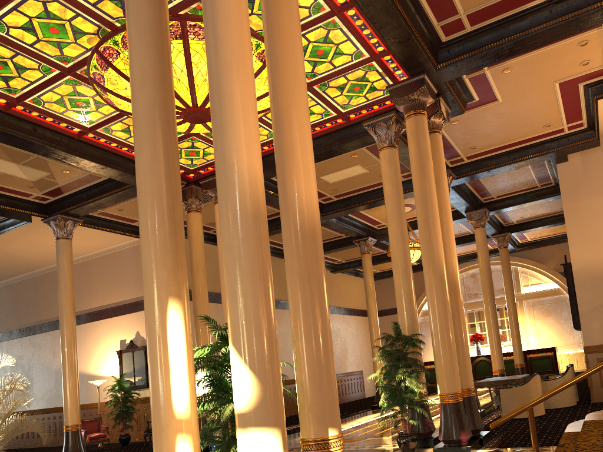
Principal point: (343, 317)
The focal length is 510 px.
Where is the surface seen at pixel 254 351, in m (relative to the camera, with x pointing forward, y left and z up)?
(3.54, 0.60, -0.24)

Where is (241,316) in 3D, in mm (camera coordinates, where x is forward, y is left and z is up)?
(3571, 702, 6)

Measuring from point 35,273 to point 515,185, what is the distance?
1673 cm

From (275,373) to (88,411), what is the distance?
15.7m

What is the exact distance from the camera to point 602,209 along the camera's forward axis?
1223cm

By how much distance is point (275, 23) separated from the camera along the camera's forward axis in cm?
458

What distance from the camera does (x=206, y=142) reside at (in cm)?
995

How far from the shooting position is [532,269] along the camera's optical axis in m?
23.3

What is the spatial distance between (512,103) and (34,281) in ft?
56.0

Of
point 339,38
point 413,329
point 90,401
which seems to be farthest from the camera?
point 90,401

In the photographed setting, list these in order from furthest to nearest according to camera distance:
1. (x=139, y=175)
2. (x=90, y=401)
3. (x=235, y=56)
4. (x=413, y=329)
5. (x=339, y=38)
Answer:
(x=90, y=401) → (x=413, y=329) → (x=339, y=38) → (x=139, y=175) → (x=235, y=56)

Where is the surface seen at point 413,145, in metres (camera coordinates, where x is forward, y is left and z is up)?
(8.15, -1.10, 2.74)

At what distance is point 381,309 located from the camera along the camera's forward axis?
88.3 feet

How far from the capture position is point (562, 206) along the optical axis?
17858mm

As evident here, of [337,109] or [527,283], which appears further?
[527,283]

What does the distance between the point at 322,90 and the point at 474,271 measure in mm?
17431

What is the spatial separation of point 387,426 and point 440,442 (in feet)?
13.5

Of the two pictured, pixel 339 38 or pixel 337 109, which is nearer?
pixel 339 38

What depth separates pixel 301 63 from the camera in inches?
182

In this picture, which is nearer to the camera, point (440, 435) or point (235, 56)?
point (235, 56)

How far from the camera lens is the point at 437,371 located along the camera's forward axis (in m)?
7.84

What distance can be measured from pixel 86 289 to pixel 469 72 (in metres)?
14.3

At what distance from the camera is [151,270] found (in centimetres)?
400
